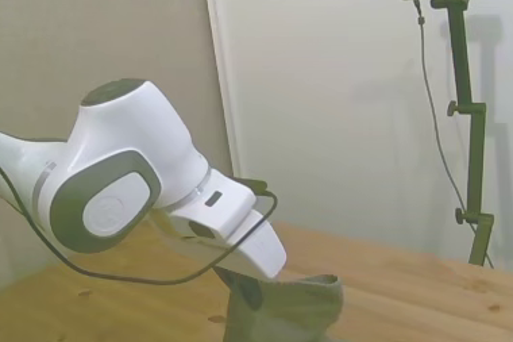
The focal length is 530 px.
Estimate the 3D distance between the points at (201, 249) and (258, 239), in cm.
10.6
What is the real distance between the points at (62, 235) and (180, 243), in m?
0.208
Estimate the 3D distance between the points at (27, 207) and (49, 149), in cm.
6.7
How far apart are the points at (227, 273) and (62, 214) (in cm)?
25.3
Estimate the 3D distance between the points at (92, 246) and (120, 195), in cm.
5.5
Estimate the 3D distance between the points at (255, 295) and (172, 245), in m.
0.128
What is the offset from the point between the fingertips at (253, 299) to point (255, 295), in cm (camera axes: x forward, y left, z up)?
-1.1, -0.4, 0.9
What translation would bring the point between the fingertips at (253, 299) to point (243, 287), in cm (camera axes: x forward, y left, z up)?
-3.7, 1.1, 2.6
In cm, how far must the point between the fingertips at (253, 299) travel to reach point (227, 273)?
6.7
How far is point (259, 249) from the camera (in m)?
0.565
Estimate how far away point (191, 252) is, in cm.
66.9
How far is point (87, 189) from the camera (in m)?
0.479
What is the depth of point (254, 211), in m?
0.574
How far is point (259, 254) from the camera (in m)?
0.564
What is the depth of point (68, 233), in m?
0.483
